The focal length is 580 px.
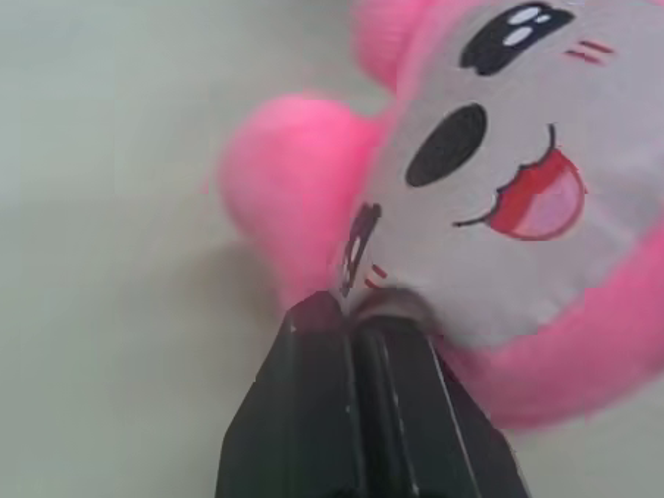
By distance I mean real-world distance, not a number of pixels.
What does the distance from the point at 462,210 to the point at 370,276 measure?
0.017m

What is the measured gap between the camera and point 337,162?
0.123 metres

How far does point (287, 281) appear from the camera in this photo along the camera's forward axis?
0.118m

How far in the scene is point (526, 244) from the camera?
0.261ft

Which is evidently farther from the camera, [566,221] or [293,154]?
[293,154]

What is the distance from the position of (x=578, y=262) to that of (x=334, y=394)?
3.7cm

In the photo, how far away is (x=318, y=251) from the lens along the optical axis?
0.111 meters

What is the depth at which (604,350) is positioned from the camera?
0.077m

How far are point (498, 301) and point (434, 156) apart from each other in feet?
0.091

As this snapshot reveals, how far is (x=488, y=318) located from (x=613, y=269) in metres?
0.017

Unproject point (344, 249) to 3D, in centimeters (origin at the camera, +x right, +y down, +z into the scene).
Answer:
(0.2, 0.0, 10.3)

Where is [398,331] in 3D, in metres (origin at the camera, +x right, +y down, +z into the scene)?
(0.009, 0.011, 0.075)

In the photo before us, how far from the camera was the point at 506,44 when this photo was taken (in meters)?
0.097

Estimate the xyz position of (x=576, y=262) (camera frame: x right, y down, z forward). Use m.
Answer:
(0.032, 0.002, 0.077)

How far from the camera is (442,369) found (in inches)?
2.77

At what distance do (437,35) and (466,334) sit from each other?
6.6cm

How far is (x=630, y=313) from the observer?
0.076m

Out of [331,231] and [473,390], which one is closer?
[473,390]

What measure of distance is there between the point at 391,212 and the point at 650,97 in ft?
0.128

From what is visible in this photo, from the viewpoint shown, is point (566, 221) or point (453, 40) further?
point (453, 40)

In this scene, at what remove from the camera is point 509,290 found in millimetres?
79
